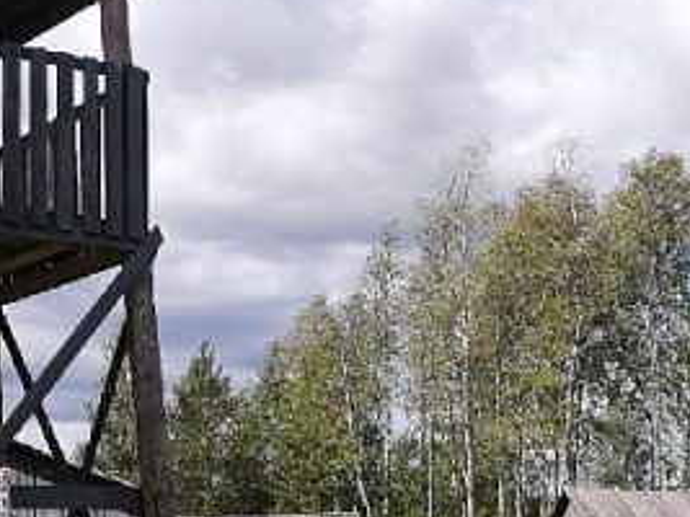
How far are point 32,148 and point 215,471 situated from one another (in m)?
61.9

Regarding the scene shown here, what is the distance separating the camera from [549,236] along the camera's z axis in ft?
189

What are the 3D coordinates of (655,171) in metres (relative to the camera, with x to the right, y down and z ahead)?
(12.94, -3.60, 59.81)

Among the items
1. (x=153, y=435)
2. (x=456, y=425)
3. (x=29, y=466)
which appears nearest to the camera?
(x=153, y=435)

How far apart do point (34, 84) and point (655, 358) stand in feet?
165

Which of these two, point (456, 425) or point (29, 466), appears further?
point (456, 425)

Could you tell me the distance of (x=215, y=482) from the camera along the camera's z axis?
7148cm

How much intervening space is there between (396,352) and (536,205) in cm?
1084

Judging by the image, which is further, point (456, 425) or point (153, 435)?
point (456, 425)

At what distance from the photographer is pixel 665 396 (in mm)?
60988

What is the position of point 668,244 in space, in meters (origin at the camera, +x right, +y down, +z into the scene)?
(13.48, -0.60, 59.62)

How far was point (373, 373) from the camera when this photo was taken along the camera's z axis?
66.7m

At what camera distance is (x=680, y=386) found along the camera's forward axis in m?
61.1

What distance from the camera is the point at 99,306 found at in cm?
1122

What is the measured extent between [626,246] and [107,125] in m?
47.7

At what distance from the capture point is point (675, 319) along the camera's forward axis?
59960 mm

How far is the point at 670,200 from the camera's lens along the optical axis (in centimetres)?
5946

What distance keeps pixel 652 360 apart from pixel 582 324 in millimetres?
4127

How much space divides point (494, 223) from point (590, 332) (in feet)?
20.0

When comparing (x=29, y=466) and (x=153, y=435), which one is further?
(x=29, y=466)

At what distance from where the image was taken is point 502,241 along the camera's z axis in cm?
5748

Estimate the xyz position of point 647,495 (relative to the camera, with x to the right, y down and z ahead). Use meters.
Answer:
(8.93, 6.97, 41.79)

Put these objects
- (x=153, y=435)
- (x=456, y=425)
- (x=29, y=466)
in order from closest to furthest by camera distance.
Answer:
1. (x=153, y=435)
2. (x=29, y=466)
3. (x=456, y=425)
